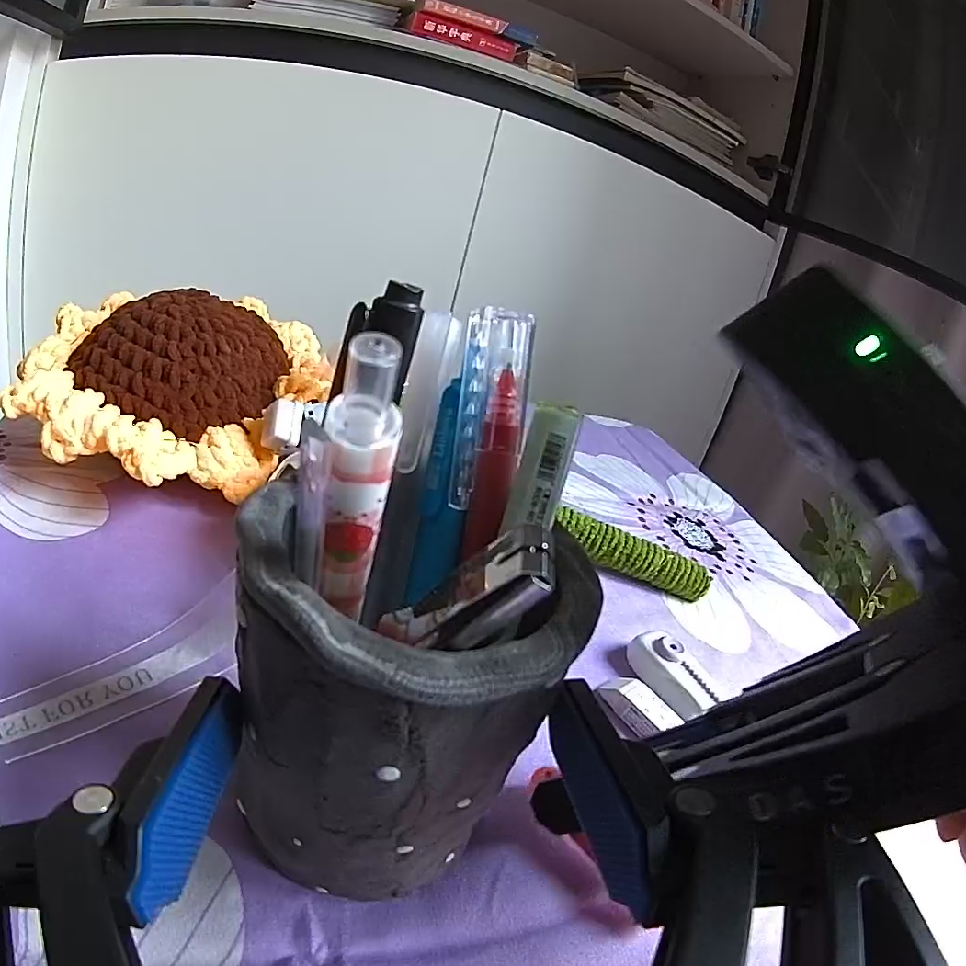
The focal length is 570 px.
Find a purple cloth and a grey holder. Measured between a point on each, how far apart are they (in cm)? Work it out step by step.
Purple cloth: pixel (57, 608), depth ≈ 19.3 cm
Grey holder: pixel (373, 757), depth ≈ 9.1 cm
Gap in the image plane ≈ 13.3 cm
Depth gap = 19.3 - 9.1 = 10.2 cm
Straight-line distance = sqrt(gap in the image plane^2 + depth gap^2) = sqrt(13.3^2 + 10.2^2) = 16.8 cm
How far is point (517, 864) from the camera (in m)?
0.151
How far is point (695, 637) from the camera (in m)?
0.270
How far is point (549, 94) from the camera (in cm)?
51.4
